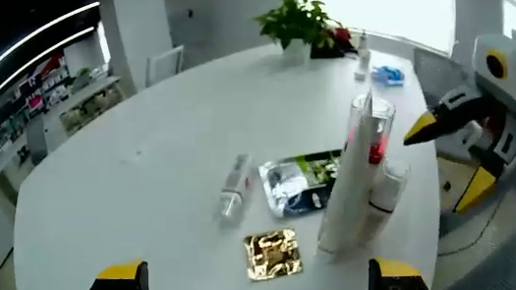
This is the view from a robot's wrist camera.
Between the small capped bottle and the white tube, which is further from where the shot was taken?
The small capped bottle.
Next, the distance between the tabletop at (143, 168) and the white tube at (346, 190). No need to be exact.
Roughly 39 centimetres in a straight line.
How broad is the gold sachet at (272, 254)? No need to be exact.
About 6 centimetres.
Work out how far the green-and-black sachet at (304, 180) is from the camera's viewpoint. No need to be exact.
Maybe 31 centimetres.
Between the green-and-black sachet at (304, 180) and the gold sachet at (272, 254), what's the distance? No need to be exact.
Approximately 13 centimetres.
